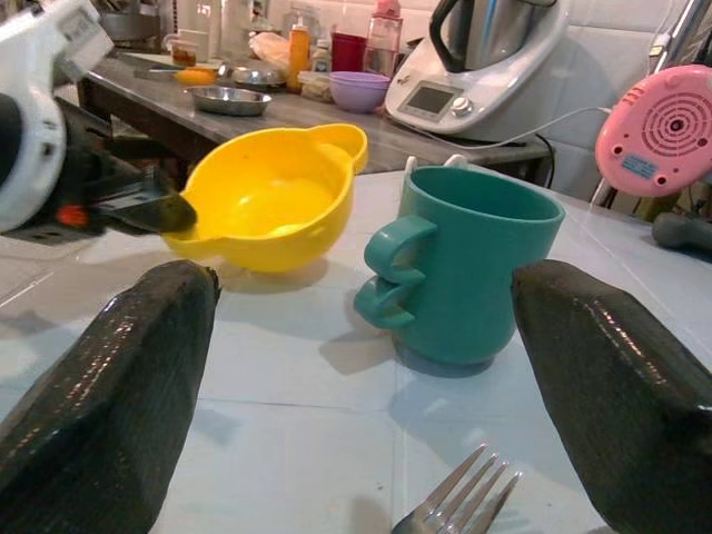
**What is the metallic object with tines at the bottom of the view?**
A fork.

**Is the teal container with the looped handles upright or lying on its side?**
It is upright.

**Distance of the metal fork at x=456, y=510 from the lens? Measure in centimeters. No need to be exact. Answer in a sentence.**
It's roughly 16 cm from the lens.

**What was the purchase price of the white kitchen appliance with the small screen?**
The price of the appliance cannot be determined from the photo.

